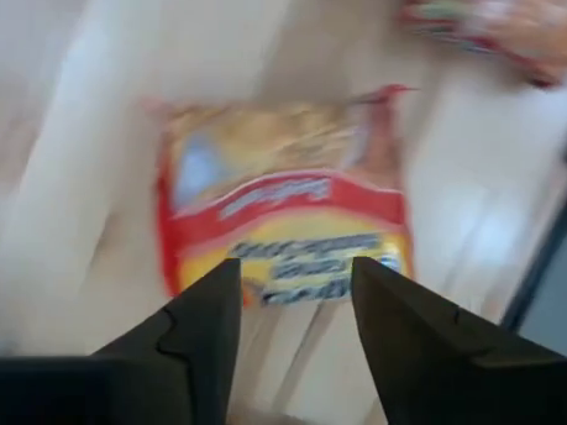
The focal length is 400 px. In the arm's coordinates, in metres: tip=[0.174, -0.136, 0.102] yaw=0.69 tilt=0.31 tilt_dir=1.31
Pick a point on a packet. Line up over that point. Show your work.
Packet: pixel (281, 197)
Going straight down, the gripper lands at: (254, 229)
Offset right in the image ≈ 0.012 m
Offset up in the image ≈ 0.013 m
Image right, in the arm's axes = (cos(yaw), sin(yaw)) = (cos(0.69), sin(0.69)) = (0.771, 0.637)
Image up, in the arm's axes = (-sin(yaw), cos(yaw)) = (-0.637, 0.771)
Move = offset right × image right + offset up × image up = 0.012 × (0.771, 0.637) + 0.013 × (-0.637, 0.771) = (0.001, 0.018) m
Goal = tip + move = (0.174, -0.136) + (0.001, 0.018) = (0.175, -0.118) m
Distance to move = √(0.001² + 0.018²) = 0.018 m
Lined up to begin with (within 0.02 m)? 0.018 < 0.02, so yes
